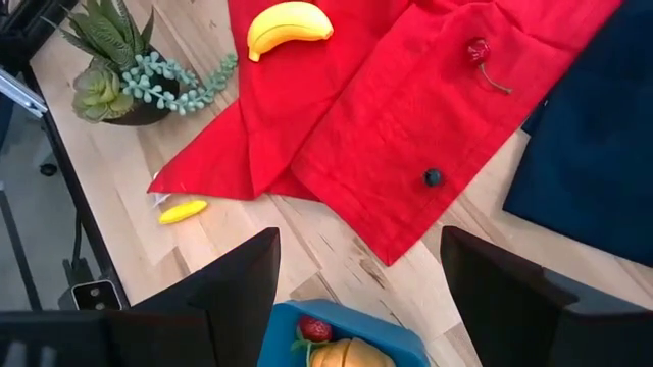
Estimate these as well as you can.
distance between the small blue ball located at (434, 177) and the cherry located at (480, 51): 110 mm
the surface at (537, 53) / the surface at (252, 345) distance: 299 mm
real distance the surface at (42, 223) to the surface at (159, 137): 1973 mm
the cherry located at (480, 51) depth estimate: 268 mm
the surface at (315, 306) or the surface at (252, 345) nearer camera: the surface at (252, 345)
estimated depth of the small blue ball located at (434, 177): 271 mm
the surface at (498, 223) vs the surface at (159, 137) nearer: the surface at (498, 223)
